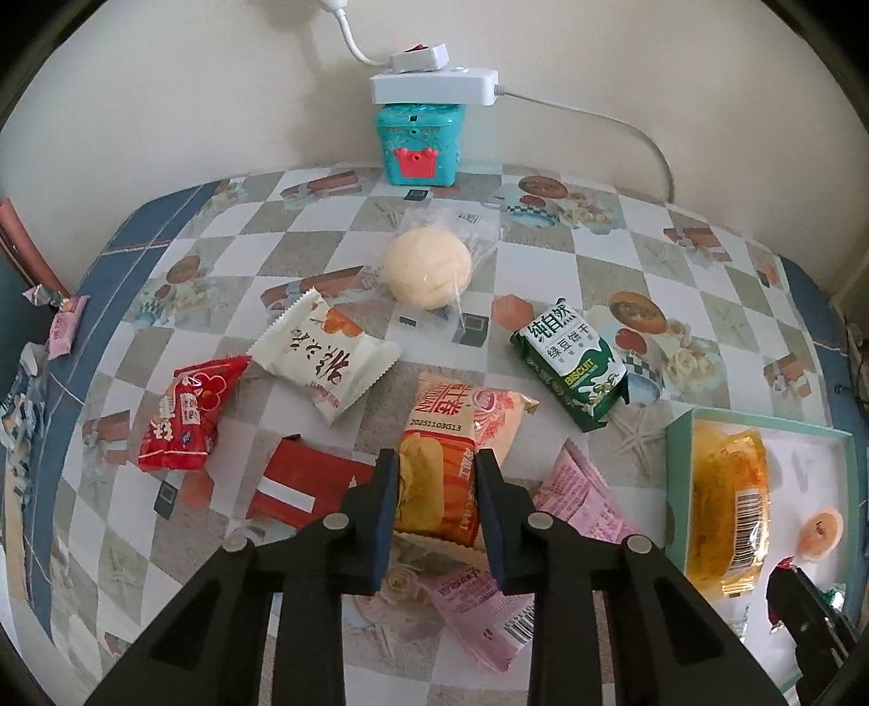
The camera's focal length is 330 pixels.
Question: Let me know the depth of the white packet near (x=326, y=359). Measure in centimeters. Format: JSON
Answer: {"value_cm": 18.7}

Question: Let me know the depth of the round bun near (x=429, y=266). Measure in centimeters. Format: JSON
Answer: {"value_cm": 19.6}

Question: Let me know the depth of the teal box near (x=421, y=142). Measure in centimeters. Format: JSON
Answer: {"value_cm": 25.5}

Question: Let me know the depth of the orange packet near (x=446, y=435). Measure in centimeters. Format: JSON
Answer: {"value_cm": 13.1}

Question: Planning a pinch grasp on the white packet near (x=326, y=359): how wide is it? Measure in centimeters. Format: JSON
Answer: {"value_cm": 5.1}

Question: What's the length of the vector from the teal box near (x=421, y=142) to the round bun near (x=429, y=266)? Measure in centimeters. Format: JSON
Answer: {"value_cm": 16.0}

